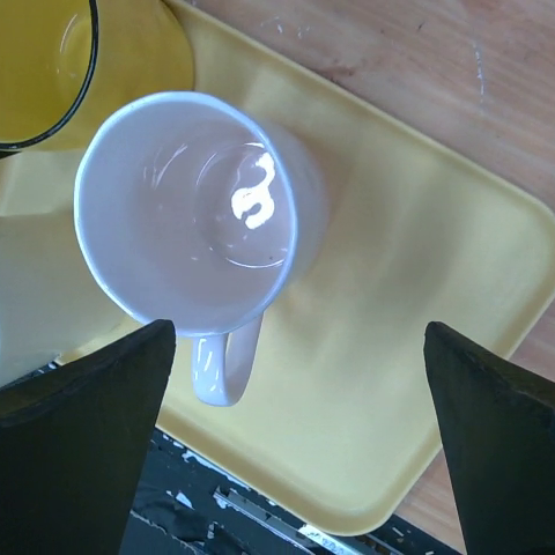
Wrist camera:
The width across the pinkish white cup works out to 8.7 cm.
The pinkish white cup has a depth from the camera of 24.4 cm.
